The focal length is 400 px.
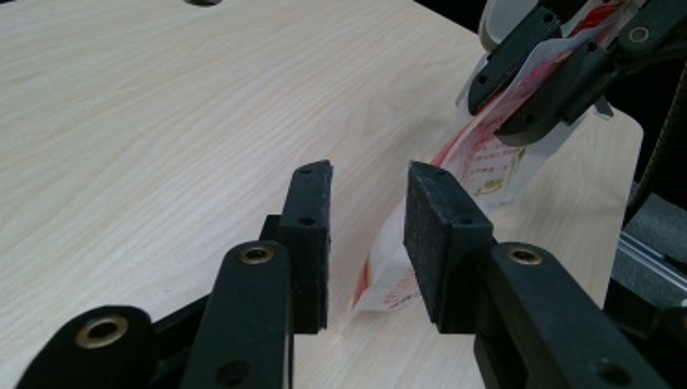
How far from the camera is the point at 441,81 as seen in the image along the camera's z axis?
18.25 inches

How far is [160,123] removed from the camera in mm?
331

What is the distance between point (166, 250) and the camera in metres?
0.263

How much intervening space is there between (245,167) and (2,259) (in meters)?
0.163

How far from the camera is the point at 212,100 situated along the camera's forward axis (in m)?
0.362

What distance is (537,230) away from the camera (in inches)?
13.67

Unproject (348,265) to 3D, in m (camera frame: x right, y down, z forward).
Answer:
(0.003, 0.051, 0.286)

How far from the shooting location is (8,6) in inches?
15.08

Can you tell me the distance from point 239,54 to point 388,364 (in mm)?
331

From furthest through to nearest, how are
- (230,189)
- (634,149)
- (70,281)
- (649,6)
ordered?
(634,149)
(230,189)
(70,281)
(649,6)

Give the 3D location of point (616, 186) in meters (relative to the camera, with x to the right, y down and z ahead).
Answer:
(0.283, -0.009, 0.411)

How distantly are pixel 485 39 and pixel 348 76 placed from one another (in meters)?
0.157

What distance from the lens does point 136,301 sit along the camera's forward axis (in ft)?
0.785

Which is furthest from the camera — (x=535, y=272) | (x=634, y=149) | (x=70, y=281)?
(x=634, y=149)

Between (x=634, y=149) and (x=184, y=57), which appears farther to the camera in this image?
(x=634, y=149)

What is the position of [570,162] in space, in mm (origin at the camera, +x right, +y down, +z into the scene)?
(240, -34, 419)

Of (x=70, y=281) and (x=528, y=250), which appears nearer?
(x=528, y=250)

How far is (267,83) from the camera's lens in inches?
15.51

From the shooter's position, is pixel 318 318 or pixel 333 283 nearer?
pixel 318 318

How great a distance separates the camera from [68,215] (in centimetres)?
26.4

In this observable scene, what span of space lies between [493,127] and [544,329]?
0.110 meters

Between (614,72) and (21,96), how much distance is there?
0.397 metres

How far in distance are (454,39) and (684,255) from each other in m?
1.302
